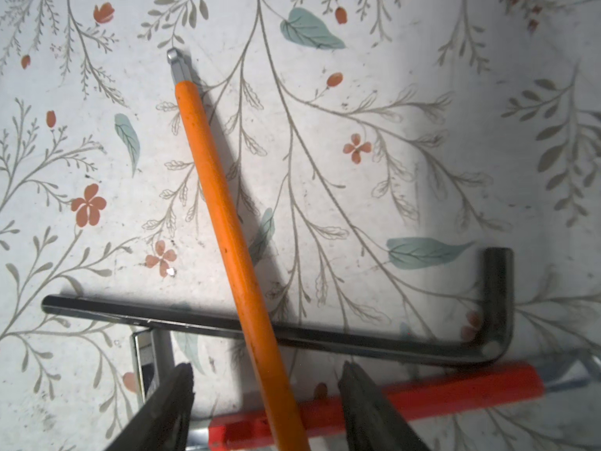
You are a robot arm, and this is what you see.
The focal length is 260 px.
Query: Putting the long sleeved hex key located at (x=227, y=226) and the short sleeved hex key located at (x=454, y=389) in a lunchbox without changing their sideways order in the image, on which side does the long sleeved hex key located at (x=227, y=226) end up: left or right?
Result: Left.
Query: Poking the short sleeved hex key located at (x=454, y=389) so it moves toward the image's vertical centre line: right or left side?
Result: Right.
Query: Suppose a calibration error shifted a marker from the long sleeved hex key located at (x=227, y=226) to the bare hex key located at (x=353, y=340). In which direction is the shift, right or left?
Result: Right.
